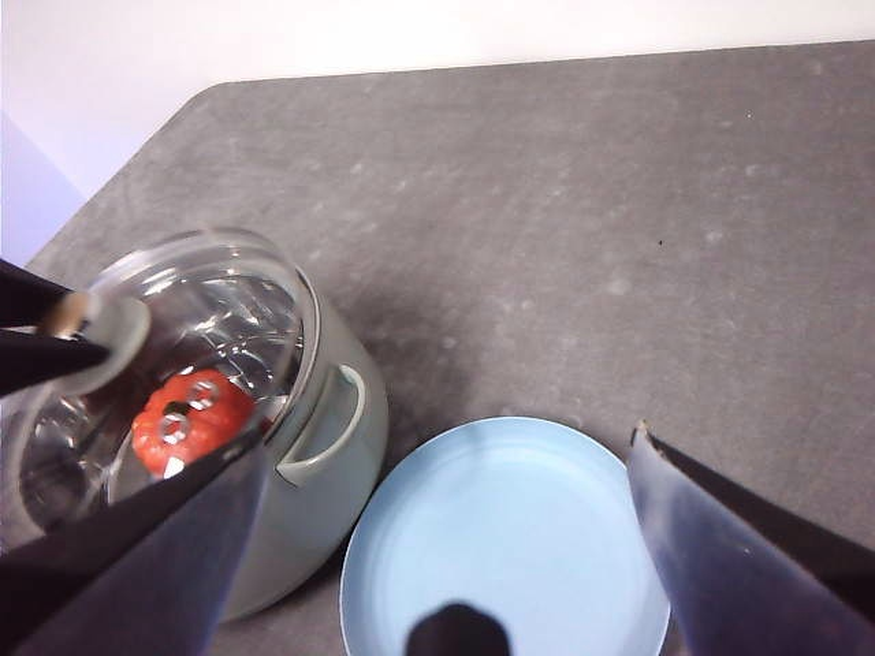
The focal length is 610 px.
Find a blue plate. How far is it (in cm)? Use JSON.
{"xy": [506, 518], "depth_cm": 40.6}
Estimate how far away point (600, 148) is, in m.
0.610
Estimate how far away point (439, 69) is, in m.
0.807
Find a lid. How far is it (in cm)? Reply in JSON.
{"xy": [229, 301], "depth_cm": 47.9}
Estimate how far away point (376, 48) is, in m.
0.829
